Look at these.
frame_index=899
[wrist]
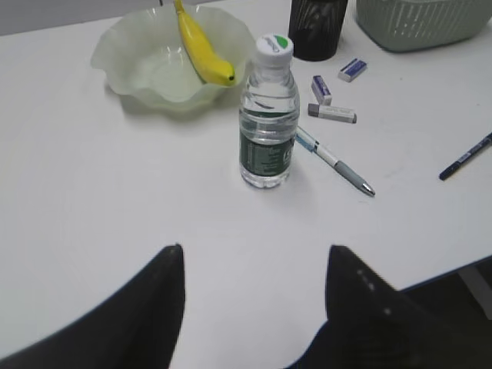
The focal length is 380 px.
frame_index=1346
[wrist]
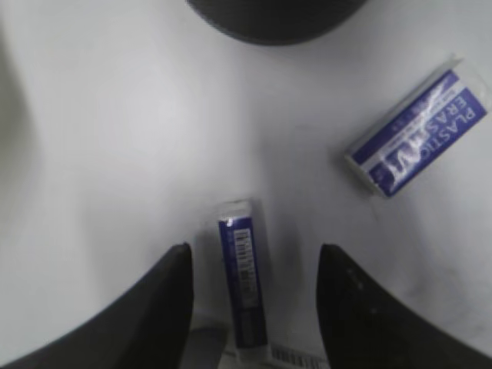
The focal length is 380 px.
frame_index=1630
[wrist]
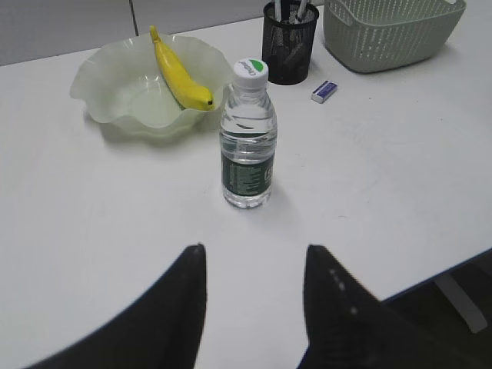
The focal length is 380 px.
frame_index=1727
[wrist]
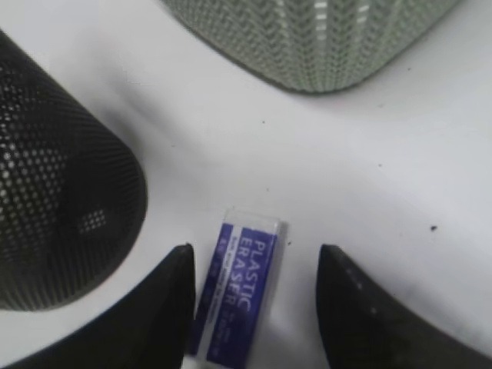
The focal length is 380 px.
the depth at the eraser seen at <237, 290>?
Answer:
Around 118 mm.
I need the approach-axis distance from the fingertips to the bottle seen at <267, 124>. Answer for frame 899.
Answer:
Around 235 mm.
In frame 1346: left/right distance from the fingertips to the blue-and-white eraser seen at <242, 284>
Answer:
Left: 4 mm.
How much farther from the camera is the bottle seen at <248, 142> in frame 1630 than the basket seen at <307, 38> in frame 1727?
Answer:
252 mm.
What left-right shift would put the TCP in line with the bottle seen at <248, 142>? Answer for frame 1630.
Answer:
Left: 2 mm.
